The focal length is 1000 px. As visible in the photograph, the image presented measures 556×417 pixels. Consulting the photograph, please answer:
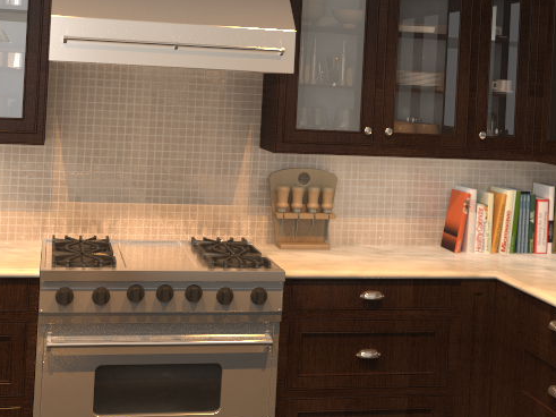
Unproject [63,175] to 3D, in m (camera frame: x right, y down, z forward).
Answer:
(-0.91, -0.15, 4.31)

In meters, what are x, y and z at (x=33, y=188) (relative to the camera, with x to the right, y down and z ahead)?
(-1.04, -0.09, 4.29)

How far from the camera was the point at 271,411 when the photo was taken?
13.1ft

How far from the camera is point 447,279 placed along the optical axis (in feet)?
13.5

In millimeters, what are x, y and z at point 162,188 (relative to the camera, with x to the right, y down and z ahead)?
(-505, -90, 4411)

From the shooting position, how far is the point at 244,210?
4505 mm

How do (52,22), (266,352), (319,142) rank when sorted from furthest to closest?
(319,142) > (266,352) > (52,22)

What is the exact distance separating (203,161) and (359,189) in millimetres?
735

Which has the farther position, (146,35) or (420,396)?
(420,396)

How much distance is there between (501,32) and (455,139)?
52cm

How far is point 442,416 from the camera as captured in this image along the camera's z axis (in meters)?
4.18

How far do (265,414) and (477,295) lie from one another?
974 millimetres

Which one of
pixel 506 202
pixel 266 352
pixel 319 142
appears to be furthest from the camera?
pixel 506 202

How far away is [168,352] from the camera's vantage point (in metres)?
3.88

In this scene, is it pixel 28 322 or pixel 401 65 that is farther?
pixel 401 65

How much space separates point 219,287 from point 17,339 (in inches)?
29.7

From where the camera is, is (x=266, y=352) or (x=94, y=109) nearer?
(x=266, y=352)

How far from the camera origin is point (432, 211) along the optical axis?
470 cm

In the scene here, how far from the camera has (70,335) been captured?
3.79 metres

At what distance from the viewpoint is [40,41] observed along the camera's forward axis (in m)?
3.93

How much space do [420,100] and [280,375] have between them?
1.30 m

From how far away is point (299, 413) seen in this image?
4.05 meters

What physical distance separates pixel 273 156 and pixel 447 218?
0.87m
